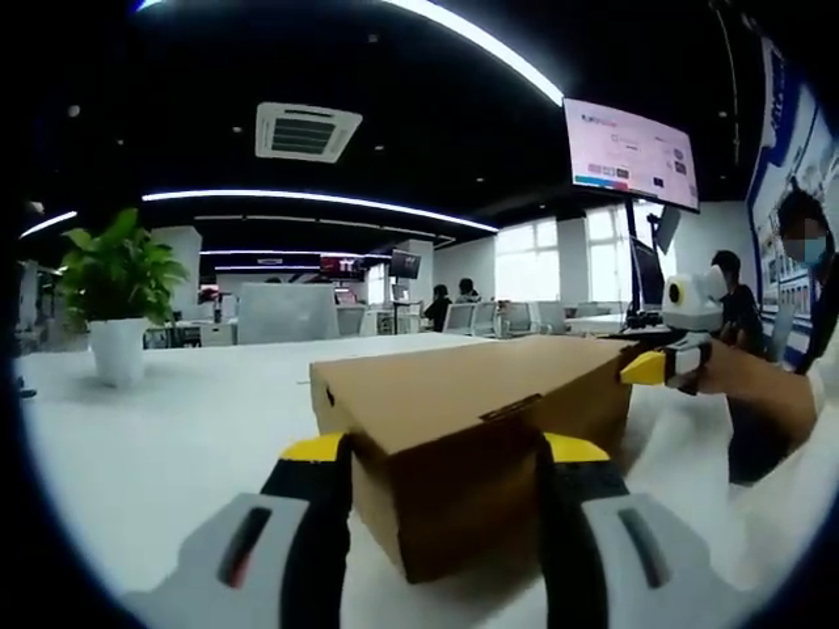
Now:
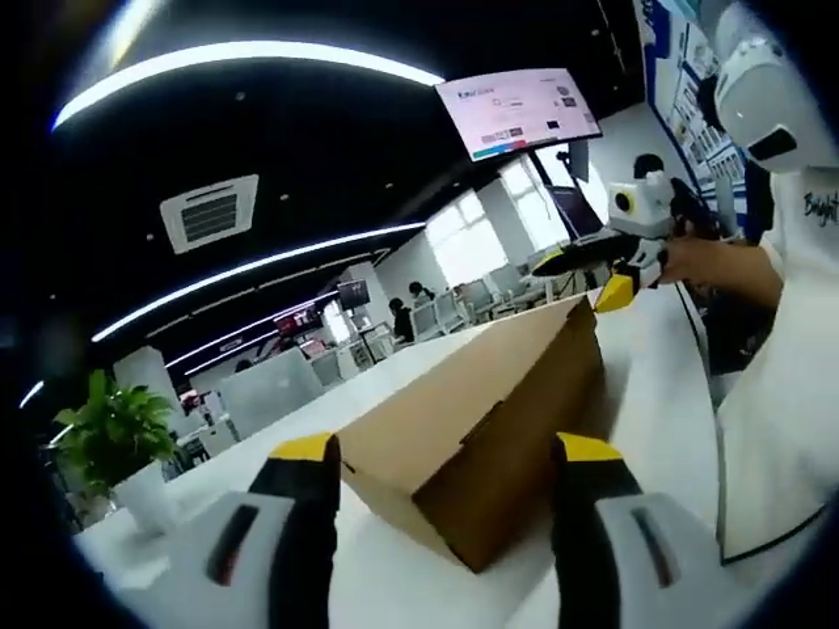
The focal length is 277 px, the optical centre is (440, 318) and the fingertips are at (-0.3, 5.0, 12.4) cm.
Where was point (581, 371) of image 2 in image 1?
[608, 415]
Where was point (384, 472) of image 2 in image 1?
[367, 414]
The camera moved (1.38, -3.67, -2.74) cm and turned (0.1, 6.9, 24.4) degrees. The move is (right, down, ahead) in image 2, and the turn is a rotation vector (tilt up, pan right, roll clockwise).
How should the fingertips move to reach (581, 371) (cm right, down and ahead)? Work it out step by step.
Same point in image 1: (608, 415)
Lens distortion: too large to triangulate
Estimated depth ≈ 26.0 cm
Right of the camera ≈ 14.8 cm
Down from the camera ≈ 5.6 cm
From the fingertips = (right, down, depth) − fingertips = (14.8, 5.6, 26.0) − (-0.3, 5.0, 12.4) = (15.1, 0.6, 13.6) cm
Is that point where the fingertips would close? no
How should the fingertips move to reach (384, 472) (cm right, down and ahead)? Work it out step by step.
Same point in image 1: (367, 414)
Lens distortion: too large to triangulate
Estimated depth ≈ 14.1 cm
Right of the camera ≈ -3.2 cm
Down from the camera ≈ 9.0 cm
From the fingertips = (right, down, depth) − fingertips = (-3.2, 9.0, 14.1) − (-0.3, 5.0, 12.4) = (-2.9, 4.0, 1.7) cm
Is that point where the fingertips would close? no
